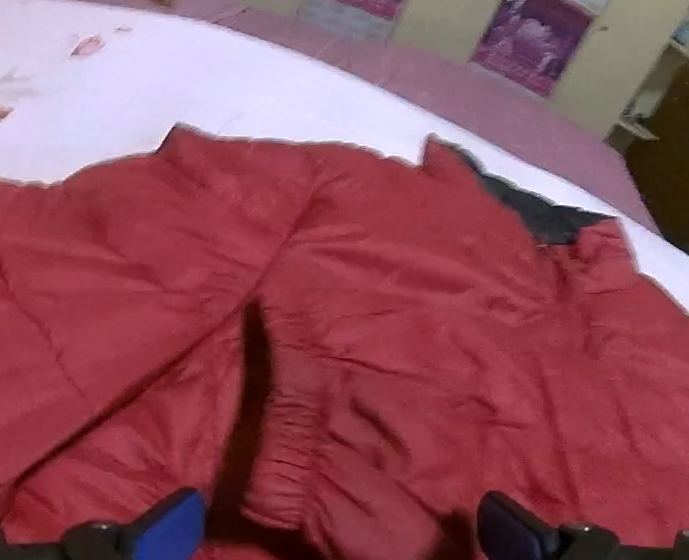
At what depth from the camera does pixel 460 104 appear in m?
1.446

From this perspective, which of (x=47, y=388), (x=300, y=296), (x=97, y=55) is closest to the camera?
(x=47, y=388)

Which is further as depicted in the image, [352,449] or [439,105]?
[439,105]

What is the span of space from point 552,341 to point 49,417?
230 millimetres

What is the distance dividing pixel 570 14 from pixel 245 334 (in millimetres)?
2263

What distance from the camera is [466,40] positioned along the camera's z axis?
2.072 meters

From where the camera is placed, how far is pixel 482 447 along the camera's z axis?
193 millimetres

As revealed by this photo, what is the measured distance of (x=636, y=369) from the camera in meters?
0.271

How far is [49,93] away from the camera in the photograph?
294 millimetres

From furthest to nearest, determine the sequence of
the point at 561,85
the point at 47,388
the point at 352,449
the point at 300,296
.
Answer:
1. the point at 561,85
2. the point at 300,296
3. the point at 352,449
4. the point at 47,388

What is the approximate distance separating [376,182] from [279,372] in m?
0.141

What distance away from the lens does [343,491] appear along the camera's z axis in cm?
15.7

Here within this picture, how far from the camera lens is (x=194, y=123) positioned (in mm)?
319

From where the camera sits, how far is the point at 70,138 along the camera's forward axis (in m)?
0.267

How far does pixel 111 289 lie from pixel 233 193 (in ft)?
0.266

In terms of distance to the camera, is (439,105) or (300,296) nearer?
(300,296)

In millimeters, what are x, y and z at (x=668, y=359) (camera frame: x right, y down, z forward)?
(197, 41, 289)

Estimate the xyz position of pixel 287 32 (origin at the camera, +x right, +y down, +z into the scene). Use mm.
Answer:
(-166, -749, 1524)

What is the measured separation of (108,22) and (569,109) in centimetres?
218.6

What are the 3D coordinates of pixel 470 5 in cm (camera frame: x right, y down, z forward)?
(49.3, -112.5, 197.8)

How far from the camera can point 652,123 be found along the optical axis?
246.1cm

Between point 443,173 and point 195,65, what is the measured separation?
200 mm

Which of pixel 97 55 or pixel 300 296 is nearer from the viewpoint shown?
pixel 300 296
